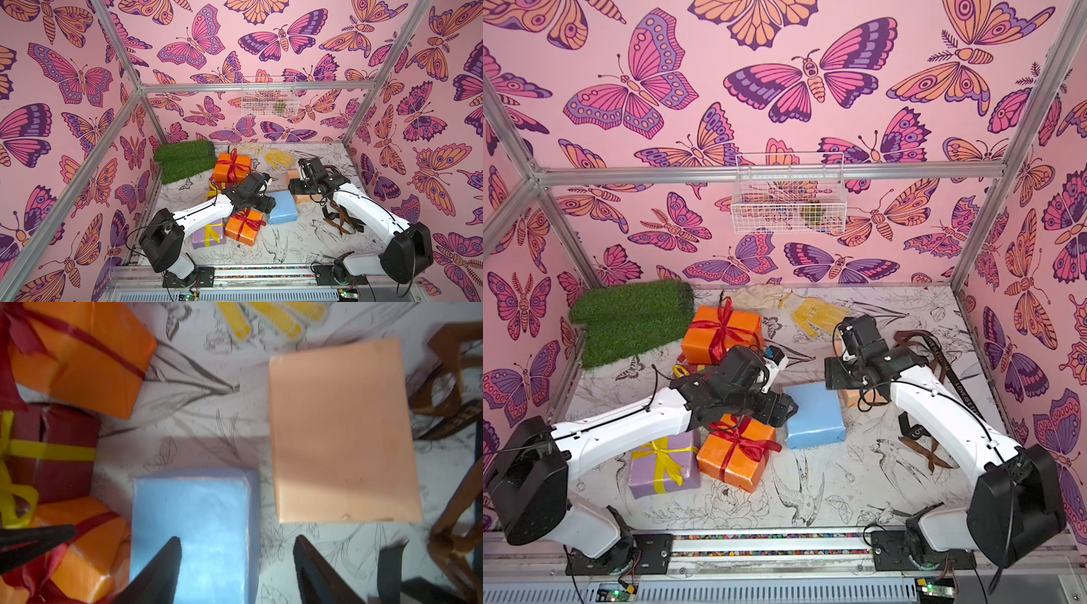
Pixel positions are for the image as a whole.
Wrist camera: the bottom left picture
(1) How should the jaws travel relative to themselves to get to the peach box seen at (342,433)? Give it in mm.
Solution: right: 103; up: 27; forward: 95
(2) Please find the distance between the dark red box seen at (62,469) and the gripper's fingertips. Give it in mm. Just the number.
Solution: 291
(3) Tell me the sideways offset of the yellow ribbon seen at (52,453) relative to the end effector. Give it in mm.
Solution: left: 251
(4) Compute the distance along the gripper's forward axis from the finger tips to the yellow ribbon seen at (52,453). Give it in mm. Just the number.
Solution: 138
